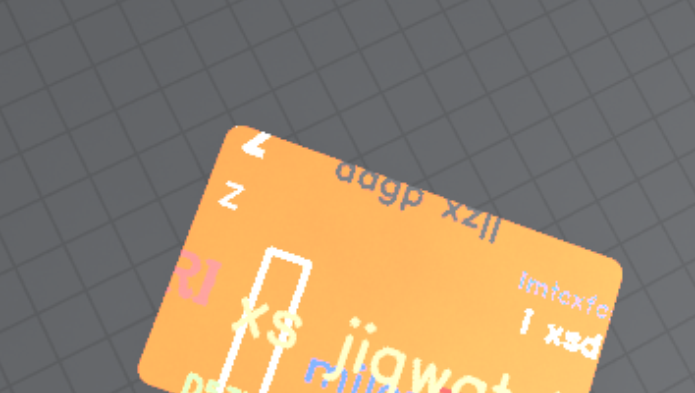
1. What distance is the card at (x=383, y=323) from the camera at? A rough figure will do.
around 9 in
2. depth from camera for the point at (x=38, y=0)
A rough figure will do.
around 9 in
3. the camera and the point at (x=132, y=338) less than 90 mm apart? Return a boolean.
false
